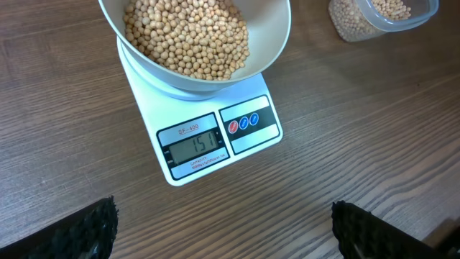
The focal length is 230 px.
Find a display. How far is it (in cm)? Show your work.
Position in the image: (195, 146)
Edge pixels: (171, 156), (215, 137)
Apparent size = √((215 − 171)² + (156 − 137)²) = 48 px
Physical size ≈ 5.2 cm
Distance = focal length × physical size ÷ apparent size = 230 × 5.2 ÷ 48 = 24.9 cm
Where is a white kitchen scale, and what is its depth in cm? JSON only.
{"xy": [211, 126], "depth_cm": 26.3}
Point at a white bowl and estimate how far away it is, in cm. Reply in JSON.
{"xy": [266, 13], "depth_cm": 24.9}
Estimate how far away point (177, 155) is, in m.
0.246
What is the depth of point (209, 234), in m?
0.258
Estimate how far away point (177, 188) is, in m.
0.257
